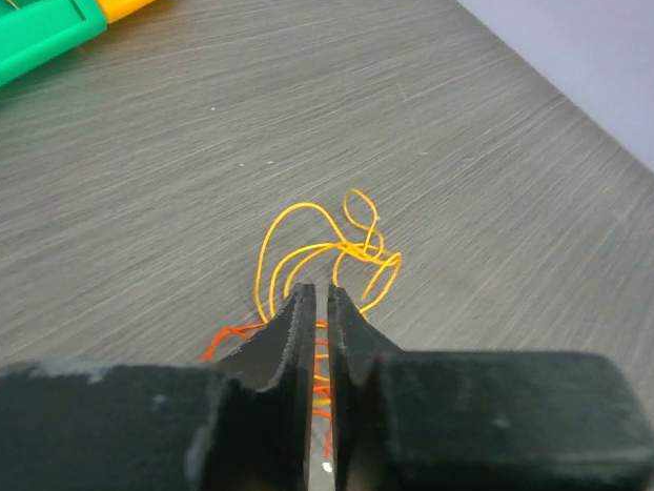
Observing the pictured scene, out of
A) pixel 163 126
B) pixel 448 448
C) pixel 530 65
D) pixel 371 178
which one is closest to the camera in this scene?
pixel 448 448

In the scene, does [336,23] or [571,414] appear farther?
[336,23]

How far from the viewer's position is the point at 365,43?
0.433m

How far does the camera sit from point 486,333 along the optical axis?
0.947 ft

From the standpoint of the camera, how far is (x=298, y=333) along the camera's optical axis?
0.097 meters

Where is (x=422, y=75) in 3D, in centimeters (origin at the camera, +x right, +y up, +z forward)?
(10.1, 18.0, 43.4)

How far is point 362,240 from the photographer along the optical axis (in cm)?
29.8

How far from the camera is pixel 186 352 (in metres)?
0.222

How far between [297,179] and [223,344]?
0.135 meters

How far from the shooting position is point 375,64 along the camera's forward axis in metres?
0.418

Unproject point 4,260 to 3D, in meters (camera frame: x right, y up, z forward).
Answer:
(-0.171, -0.008, 0.218)

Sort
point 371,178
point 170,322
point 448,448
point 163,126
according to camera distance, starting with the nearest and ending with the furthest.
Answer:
1. point 448,448
2. point 170,322
3. point 163,126
4. point 371,178

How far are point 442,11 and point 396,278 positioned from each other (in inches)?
16.39

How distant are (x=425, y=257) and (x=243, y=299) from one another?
13.9 centimetres

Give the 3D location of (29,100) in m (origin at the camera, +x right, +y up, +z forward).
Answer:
(-0.197, 0.096, 0.272)

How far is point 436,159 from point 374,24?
19.5cm

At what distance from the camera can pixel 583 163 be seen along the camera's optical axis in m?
0.445

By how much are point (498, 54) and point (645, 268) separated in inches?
12.06

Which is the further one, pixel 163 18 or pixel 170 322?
pixel 163 18

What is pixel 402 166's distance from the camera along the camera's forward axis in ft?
1.154

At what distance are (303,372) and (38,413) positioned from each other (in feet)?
0.164

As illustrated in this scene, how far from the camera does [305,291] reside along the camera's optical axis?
5.39 inches

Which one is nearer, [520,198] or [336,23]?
[520,198]
